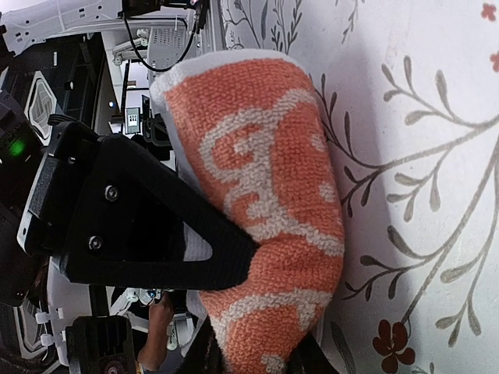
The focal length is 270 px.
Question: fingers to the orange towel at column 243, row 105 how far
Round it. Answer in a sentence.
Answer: Right now, the orange towel at column 243, row 105 is 0.08 m from the gripper tips.

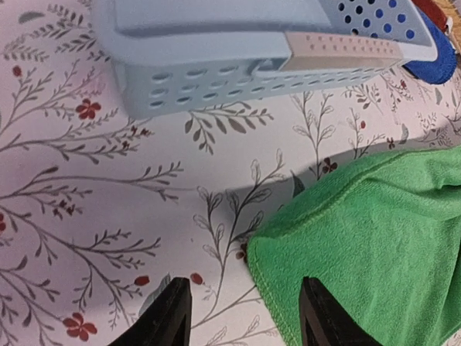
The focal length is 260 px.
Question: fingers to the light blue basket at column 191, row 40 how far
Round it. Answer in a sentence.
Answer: Right now, the light blue basket at column 191, row 40 is 0.09 m from the gripper tips.

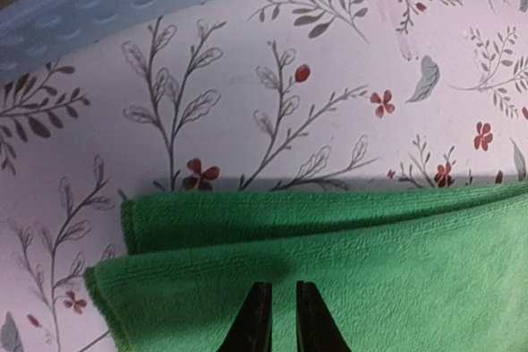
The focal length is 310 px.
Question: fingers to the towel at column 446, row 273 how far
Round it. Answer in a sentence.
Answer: Right now, the towel at column 446, row 273 is 0.08 m from the gripper tips.

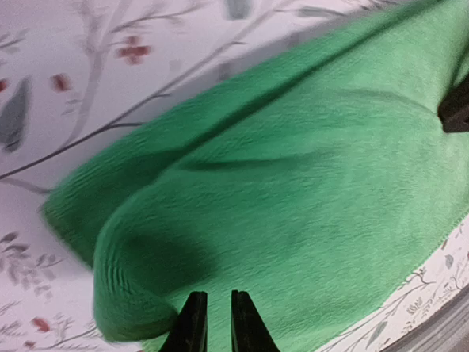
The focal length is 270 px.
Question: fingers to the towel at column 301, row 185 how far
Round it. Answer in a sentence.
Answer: Right now, the towel at column 301, row 185 is 0.06 m from the gripper tips.

